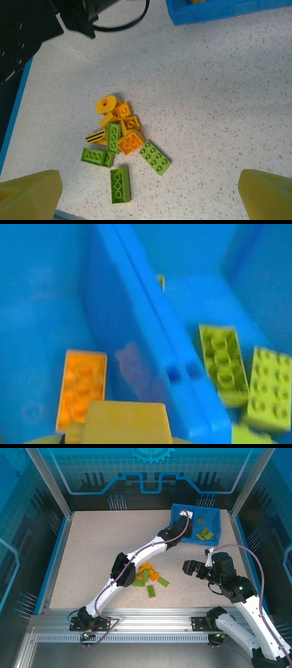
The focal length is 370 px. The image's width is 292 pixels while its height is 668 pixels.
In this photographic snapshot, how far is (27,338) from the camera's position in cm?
31.0

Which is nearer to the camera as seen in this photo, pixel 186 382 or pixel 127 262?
pixel 186 382

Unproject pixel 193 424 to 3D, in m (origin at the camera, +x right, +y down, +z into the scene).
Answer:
(0.021, 0.041, 0.171)

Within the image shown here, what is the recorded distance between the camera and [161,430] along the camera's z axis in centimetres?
8.1

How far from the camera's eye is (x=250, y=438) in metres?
0.26

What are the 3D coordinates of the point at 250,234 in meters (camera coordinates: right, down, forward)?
(0.095, -0.090, 0.342)

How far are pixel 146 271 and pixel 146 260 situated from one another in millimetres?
11

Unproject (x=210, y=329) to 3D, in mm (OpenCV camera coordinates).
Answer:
(54, -4, 319)

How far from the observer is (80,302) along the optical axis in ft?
1.11

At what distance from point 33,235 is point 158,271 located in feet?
0.44

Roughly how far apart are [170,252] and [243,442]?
0.18 meters

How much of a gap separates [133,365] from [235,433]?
89 mm

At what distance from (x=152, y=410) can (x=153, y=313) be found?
4.75 inches

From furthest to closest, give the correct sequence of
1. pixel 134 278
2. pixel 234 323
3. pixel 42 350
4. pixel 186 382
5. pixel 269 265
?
pixel 234 323, pixel 269 265, pixel 42 350, pixel 134 278, pixel 186 382

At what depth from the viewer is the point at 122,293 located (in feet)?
0.74

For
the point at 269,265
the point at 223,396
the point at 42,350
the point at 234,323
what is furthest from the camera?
the point at 234,323

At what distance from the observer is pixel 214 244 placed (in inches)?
14.21

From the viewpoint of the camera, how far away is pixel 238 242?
35.8 centimetres

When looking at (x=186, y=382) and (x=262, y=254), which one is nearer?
(x=186, y=382)

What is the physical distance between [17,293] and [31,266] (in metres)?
0.03

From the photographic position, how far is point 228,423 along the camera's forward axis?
0.17 m

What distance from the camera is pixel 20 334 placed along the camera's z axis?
1.020 feet
